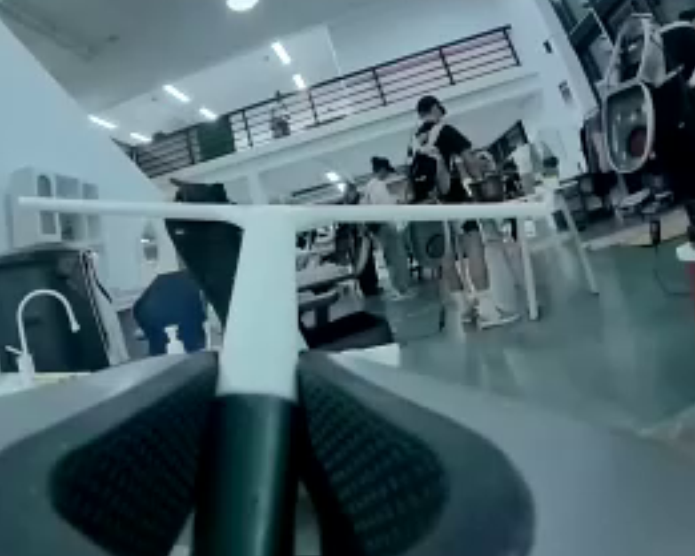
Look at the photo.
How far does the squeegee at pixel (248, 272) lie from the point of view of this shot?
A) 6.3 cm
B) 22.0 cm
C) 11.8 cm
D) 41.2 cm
C

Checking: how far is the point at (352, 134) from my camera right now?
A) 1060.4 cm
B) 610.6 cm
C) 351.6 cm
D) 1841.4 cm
B

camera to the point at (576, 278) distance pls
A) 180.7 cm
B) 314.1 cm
B

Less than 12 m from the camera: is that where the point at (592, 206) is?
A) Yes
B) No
A

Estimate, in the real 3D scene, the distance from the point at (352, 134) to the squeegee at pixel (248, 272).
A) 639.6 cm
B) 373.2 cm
A

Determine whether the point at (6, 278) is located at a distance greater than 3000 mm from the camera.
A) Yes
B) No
B

